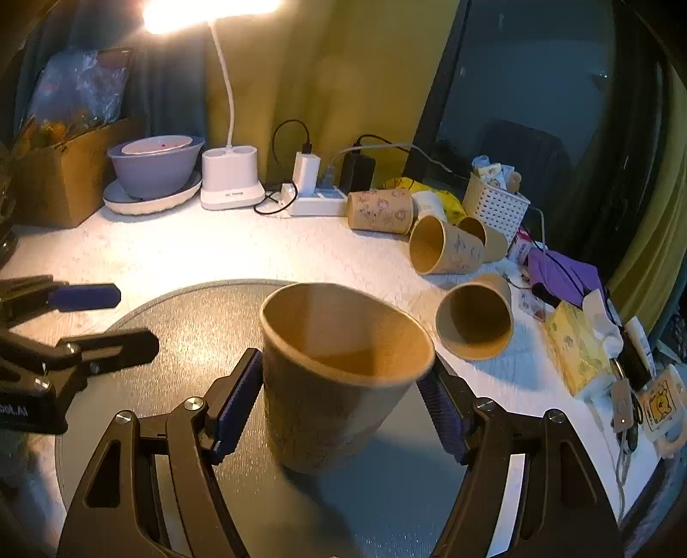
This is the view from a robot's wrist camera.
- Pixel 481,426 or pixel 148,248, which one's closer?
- pixel 481,426
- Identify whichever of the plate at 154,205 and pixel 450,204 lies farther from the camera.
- pixel 450,204
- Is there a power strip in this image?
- yes
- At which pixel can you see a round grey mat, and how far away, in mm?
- 193,309, 201 mm
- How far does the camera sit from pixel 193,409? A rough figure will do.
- approx. 68 mm
